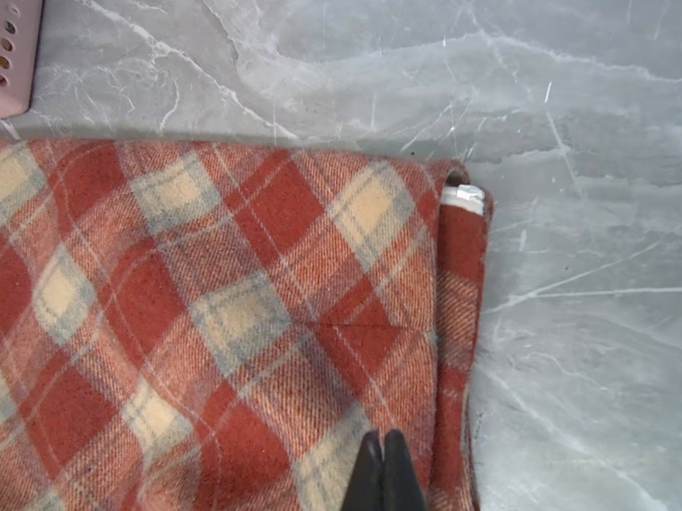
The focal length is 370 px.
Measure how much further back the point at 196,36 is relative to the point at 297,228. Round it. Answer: 8 cm
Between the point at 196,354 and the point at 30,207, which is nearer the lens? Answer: the point at 196,354
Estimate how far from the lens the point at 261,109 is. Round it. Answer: 26 cm
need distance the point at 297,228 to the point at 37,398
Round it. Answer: 19 cm
